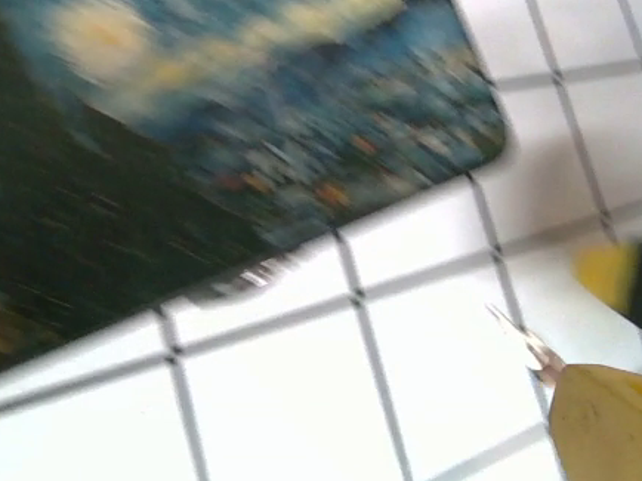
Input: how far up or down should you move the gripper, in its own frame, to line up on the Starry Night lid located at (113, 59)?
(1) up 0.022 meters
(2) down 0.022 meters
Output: (1)
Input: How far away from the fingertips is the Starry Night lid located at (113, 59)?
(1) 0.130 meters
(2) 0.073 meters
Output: (1)
